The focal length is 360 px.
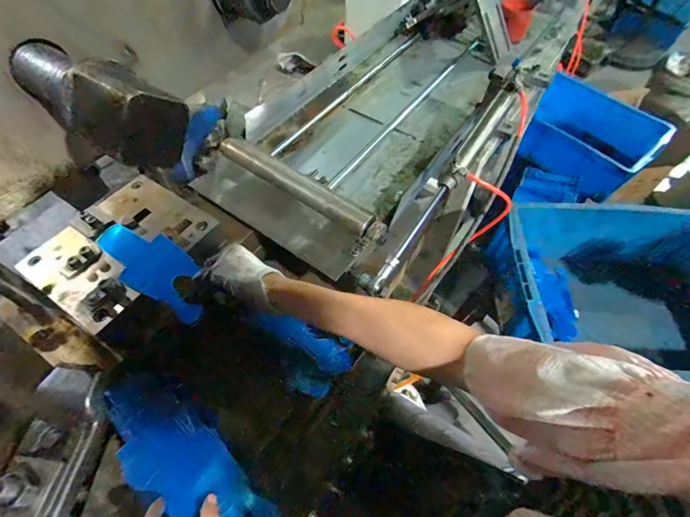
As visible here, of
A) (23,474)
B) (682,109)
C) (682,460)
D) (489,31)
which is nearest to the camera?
(682,460)

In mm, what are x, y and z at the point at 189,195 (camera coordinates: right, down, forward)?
(-238, -97, 555)

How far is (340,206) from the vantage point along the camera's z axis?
56.1 cm

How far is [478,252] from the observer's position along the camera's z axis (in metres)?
0.722

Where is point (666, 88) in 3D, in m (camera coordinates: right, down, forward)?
(1.665, -0.883, 1.881)

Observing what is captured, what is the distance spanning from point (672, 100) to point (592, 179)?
3.790 feet

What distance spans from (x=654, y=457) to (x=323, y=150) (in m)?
0.618

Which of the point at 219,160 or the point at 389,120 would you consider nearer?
the point at 219,160

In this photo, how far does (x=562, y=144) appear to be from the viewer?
4.210ft

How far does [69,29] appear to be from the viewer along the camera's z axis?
172mm

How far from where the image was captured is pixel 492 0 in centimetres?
80.0

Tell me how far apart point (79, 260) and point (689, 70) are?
8.393 feet

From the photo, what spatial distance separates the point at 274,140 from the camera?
0.684m

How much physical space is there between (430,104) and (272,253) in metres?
0.478

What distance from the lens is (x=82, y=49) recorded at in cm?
18.0

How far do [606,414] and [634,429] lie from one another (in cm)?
1.4

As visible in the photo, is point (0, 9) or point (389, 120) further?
point (389, 120)

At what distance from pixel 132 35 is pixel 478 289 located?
2.287ft

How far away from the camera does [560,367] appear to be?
248 mm

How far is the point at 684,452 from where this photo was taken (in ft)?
0.616

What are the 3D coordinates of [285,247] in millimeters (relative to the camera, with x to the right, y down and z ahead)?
(-85, -17, 517)

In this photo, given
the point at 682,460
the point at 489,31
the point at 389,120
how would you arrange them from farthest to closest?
1. the point at 489,31
2. the point at 389,120
3. the point at 682,460

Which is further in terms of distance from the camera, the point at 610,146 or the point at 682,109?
the point at 682,109
